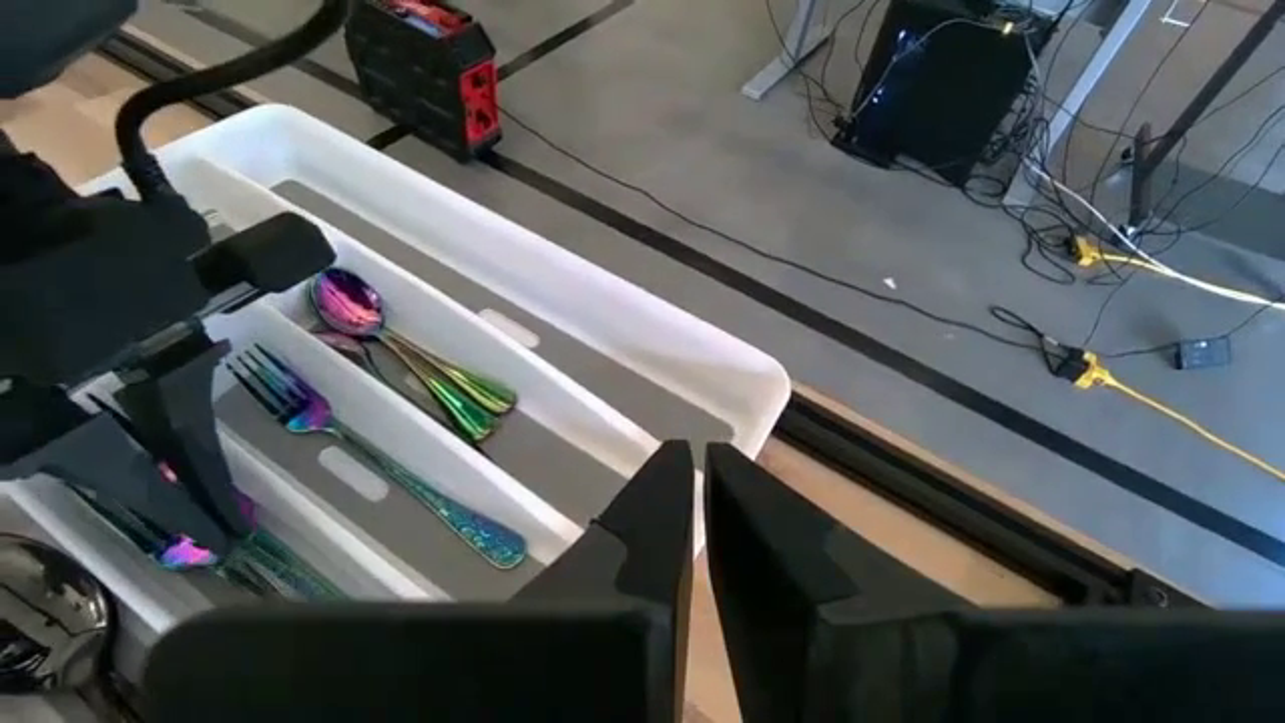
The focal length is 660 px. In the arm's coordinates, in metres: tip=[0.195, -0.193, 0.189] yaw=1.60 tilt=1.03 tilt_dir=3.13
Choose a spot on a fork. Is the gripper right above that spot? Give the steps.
Fork: at (302, 410)
Spot straight below the gripper: (635, 708)
Gap right in the picture ≈ -0.168 m
Gap up in the picture ≈ 0.130 m
Picture right, in the arm's axes = (cos(yaw), sin(yaw)) = (cos(1.60), sin(1.60)) = (-0.029, 1.000)
Picture up, in the arm's axes = (-sin(yaw), cos(yaw)) = (-1.000, -0.029)
Move = gap right × picture right + gap up × picture up = -0.168 × (-0.029, 1.000) + 0.130 × (-1.000, -0.029) = (-0.125, -0.172) m
Goal = tip + move = (0.195, -0.193) + (-0.125, -0.172) = (0.070, -0.365) m
Length of the move = √((-0.125)² + (-0.172)²) = 0.213 m
Lined up (within 0.02 m)? 0.213 ≥ 0.02, so no
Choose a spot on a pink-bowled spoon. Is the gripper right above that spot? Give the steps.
Pink-bowled spoon: at (352, 304)
Spot straight below the gripper: (635, 708)
Gap right in the picture ≈ -0.158 m
Gap up in the picture ≈ 0.195 m
Picture right, in the arm's axes = (cos(yaw), sin(yaw)) = (cos(1.60), sin(1.60)) = (-0.029, 1.000)
Picture up, in the arm's axes = (-sin(yaw), cos(yaw)) = (-1.000, -0.029)
Move = gap right × picture right + gap up × picture up = -0.158 × (-0.029, 1.000) + 0.195 × (-1.000, -0.029) = (-0.190, -0.164) m
Goal = tip + move = (0.195, -0.193) + (-0.190, -0.164) = (0.005, -0.357) m
Length of the move = √((-0.190)² + (-0.164)²) = 0.251 m
Lined up (within 0.02 m)? 0.251 ≥ 0.02, so no
